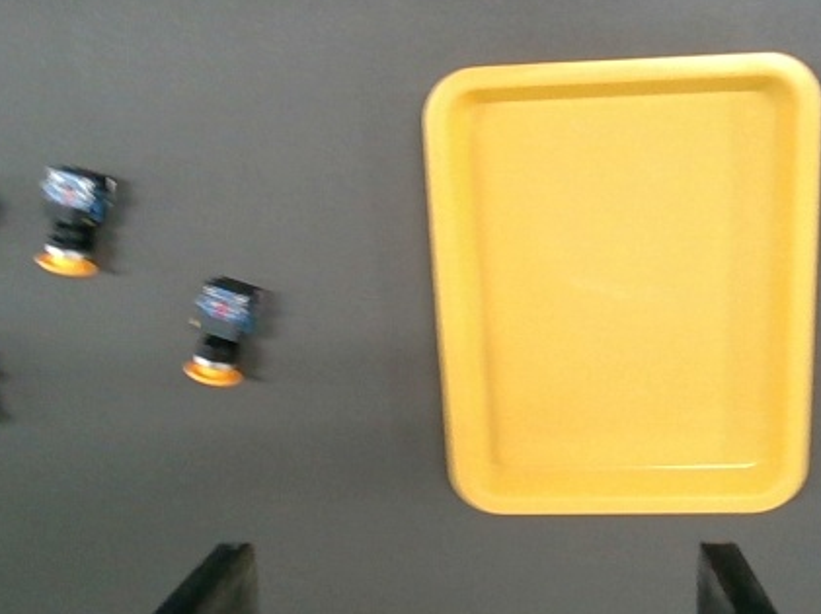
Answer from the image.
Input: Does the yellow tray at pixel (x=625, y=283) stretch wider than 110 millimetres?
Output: Yes.
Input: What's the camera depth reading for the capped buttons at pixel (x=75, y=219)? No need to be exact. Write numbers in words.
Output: Five hundred sixty-six millimetres.
